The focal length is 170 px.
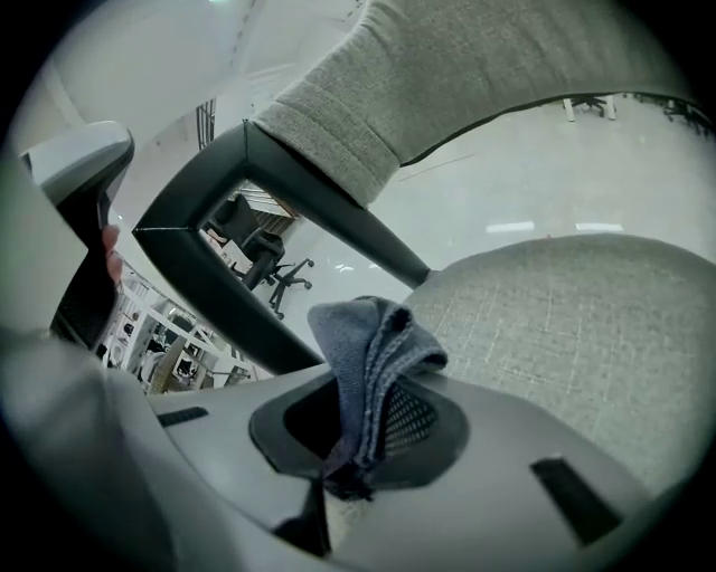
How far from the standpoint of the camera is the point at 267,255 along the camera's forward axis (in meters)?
1.260

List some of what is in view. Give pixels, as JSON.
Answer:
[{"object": "dark blue cloth", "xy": [364, 346]}, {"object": "grey chair seat", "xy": [571, 325]}]

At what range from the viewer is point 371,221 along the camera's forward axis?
148 mm
